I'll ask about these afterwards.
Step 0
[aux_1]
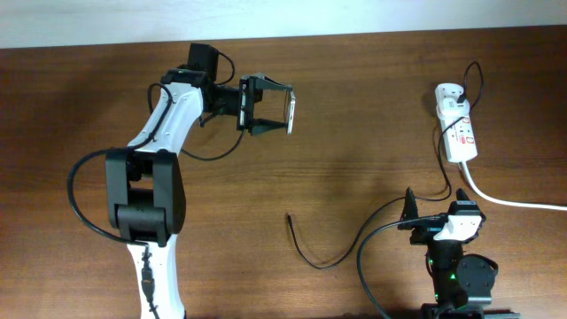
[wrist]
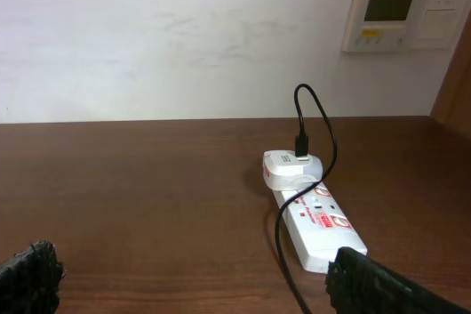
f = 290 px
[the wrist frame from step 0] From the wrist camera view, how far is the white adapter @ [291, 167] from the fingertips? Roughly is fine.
282 millimeters.

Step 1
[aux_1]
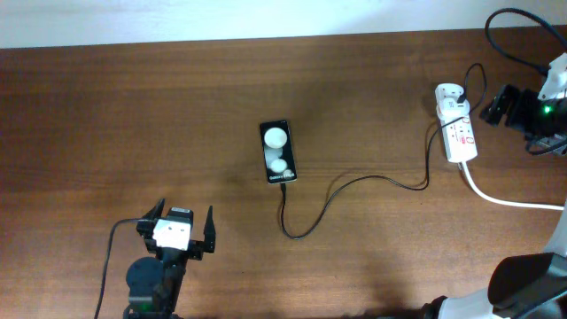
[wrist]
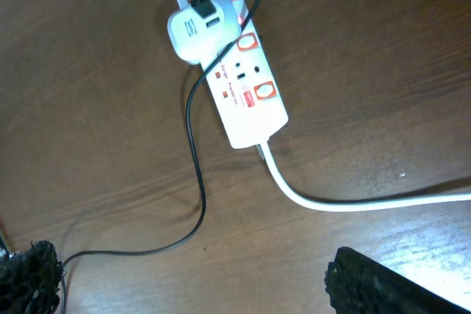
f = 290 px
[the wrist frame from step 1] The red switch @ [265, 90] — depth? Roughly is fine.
298 millimeters.

